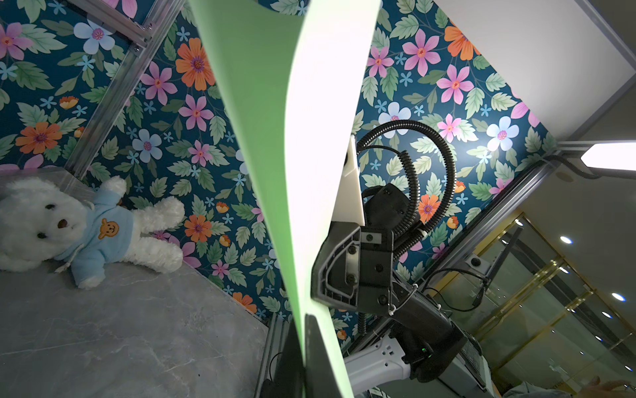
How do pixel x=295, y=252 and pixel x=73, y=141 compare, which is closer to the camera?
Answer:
Pixel x=295, y=252
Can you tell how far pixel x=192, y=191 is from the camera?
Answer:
682mm
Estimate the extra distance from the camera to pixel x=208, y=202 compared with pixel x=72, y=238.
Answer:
285mm
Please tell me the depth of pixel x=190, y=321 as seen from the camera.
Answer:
542mm
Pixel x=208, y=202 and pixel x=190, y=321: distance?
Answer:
309mm
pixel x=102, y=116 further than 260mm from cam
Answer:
Yes
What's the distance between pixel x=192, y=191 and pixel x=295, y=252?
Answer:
696mm
